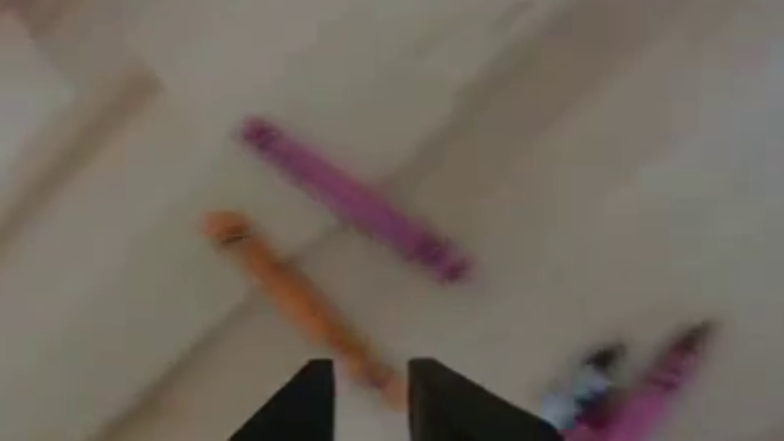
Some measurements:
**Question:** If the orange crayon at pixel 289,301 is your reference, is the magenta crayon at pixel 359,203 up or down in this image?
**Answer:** up

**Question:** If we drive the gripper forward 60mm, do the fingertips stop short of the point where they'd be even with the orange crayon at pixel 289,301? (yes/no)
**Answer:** yes

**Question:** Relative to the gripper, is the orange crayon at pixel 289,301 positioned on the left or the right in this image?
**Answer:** left

